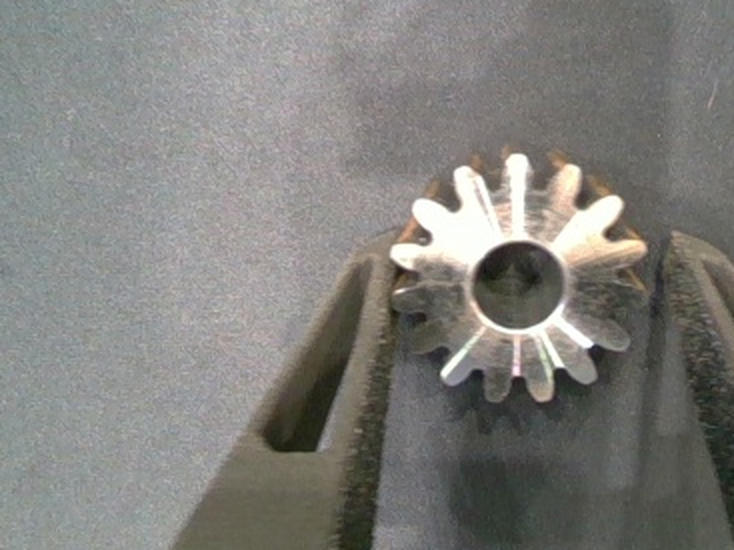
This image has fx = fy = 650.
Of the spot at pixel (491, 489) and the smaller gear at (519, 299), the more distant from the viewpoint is the spot at pixel (491, 489).
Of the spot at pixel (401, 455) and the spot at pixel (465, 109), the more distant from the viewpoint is the spot at pixel (401, 455).
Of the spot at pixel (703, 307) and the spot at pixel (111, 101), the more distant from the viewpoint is the spot at pixel (111, 101).
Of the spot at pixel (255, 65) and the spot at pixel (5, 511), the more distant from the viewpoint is the spot at pixel (5, 511).
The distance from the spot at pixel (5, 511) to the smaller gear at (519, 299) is 131 mm.
